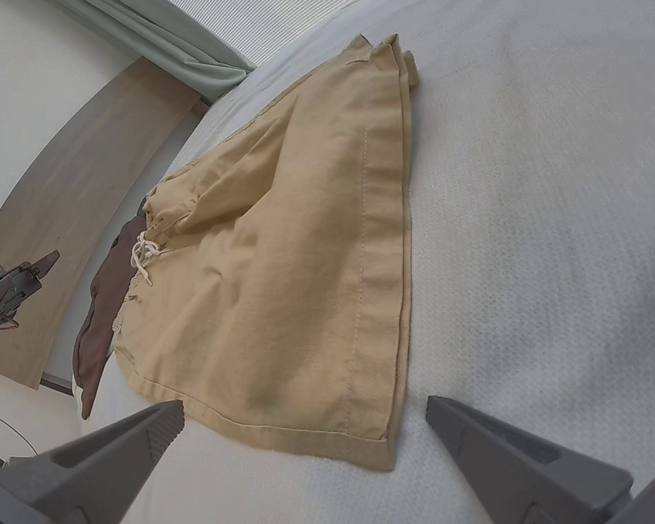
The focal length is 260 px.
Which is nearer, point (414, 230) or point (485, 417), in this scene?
point (485, 417)

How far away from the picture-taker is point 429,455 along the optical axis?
0.07 meters

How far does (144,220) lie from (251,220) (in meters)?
0.46

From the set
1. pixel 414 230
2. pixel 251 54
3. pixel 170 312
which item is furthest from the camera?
pixel 251 54

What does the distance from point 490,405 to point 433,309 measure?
39 millimetres

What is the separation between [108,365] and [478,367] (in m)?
0.50

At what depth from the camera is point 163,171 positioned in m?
0.99

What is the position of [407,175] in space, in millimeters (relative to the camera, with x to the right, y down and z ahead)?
(42, -45, 131)

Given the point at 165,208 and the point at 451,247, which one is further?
the point at 165,208

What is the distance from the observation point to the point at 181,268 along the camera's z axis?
0.28 meters

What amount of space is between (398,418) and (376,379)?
0.054 feet

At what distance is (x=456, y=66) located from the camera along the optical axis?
0.16 m

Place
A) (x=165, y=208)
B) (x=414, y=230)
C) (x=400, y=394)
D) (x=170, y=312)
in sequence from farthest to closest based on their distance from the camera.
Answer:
1. (x=165, y=208)
2. (x=170, y=312)
3. (x=414, y=230)
4. (x=400, y=394)

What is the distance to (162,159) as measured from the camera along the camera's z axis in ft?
3.24

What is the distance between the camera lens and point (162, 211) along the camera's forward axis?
0.29m

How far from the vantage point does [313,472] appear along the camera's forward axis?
8.7 cm

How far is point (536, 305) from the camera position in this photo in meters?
0.07

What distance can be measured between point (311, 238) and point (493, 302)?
0.08m

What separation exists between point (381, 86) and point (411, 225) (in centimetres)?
8.9

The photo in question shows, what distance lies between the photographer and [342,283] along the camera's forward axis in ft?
0.40

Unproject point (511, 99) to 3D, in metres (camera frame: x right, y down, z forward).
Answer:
(0.103, -0.089, 0.115)

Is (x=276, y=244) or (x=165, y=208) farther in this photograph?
(x=165, y=208)

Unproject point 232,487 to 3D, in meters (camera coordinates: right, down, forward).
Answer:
(-0.047, 0.117, 0.102)
